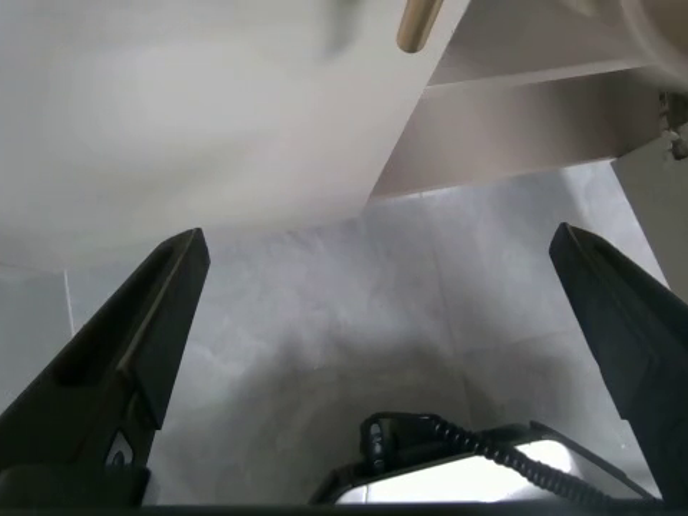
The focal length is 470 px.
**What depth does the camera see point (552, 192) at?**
763 mm

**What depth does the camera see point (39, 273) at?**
591 mm

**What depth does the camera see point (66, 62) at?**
180 mm

